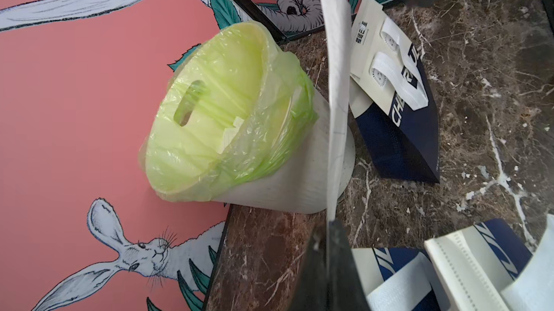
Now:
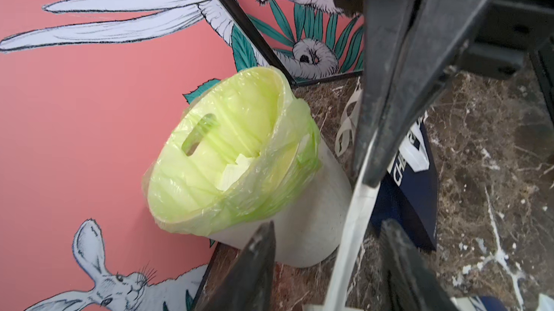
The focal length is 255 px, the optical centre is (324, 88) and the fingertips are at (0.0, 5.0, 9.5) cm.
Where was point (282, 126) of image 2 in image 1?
[269, 82]
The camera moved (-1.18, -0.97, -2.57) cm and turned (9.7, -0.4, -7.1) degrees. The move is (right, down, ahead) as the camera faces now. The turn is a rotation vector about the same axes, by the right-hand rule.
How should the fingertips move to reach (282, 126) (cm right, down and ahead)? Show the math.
In image 1: (269, 82)
Lens distortion: small
Without the rotation = (269, 82) rotated by (-9.7, 0.4, 7.1) degrees = (269, 119)
Parallax in x = 269 − 282 = -13 px
Pixels from centre = 269 − 324 = -55 px
Depth = (focal length × move right − pixels from centre × move ahead) ÷ parallax = (255 × (-1.18) − (-55) × (-2.57)) ÷ (-13) = (-300.9 − 141.35) ÷ (-13) = -442.25 ÷ (-13) = 34.0 cm
Right of the camera ≈ -5.6 cm
Down from the camera ≈ 4.8 cm
From the fingertips = (right, down, depth) − fingertips = (-5.6, 4.8, 34.0) − (0.0, 5.0, 9.5) = (-5.6, -0.2, 24.5) cm
Would closing now pinch that exact spot? no
